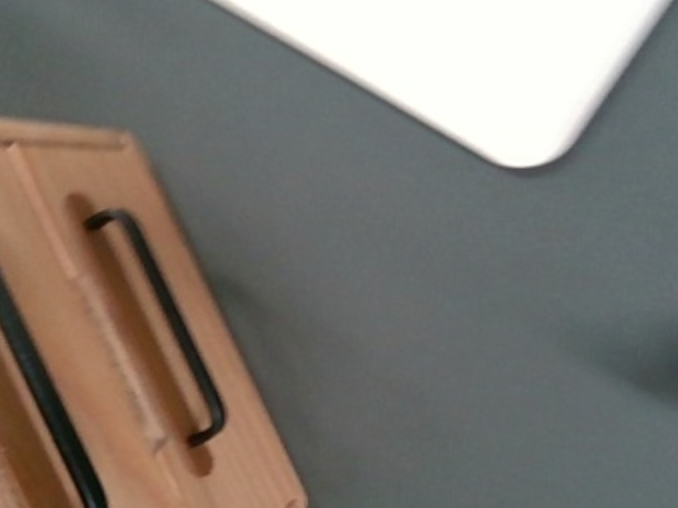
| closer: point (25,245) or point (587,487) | point (25,245) |
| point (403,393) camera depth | 588 millimeters |
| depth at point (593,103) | 534 millimeters |
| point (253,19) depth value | 588 millimeters |
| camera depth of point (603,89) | 532 millimeters |
